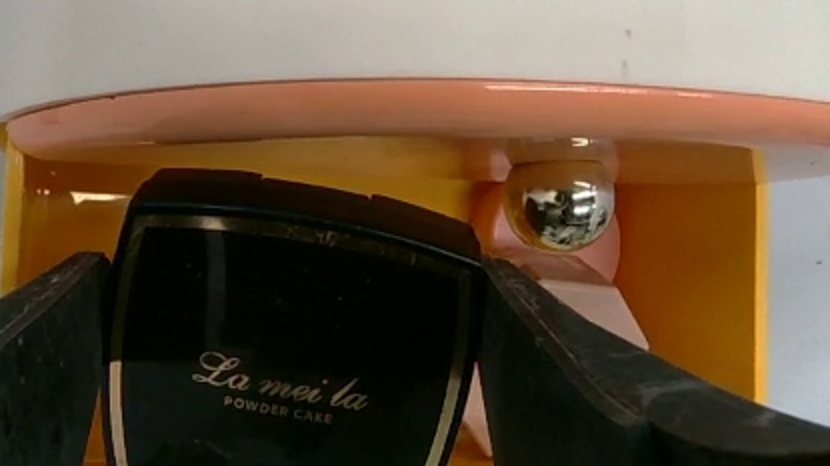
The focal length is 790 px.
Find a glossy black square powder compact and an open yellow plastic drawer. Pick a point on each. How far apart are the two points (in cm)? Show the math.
Glossy black square powder compact: at (291, 381), depth ≈ 13.6 cm
Open yellow plastic drawer: at (705, 301), depth ≈ 25.2 cm
Gap across the image ≈ 13.0 cm
Depth gap = 25.2 - 13.6 = 11.6 cm
Total distance = sqrt(gap across the image^2 + depth gap^2) = sqrt(13.0^2 + 11.6^2) = 17.4 cm
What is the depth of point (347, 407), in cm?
13.7
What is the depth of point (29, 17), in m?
0.15
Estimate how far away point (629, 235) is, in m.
0.28
